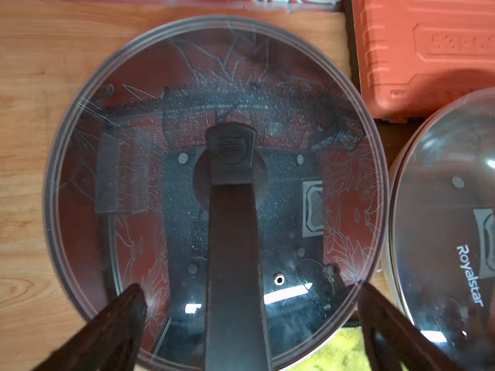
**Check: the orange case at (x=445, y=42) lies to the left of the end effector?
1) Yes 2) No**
2) No

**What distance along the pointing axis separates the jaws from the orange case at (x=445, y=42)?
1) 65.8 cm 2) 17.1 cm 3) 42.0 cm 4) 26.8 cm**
4) 26.8 cm

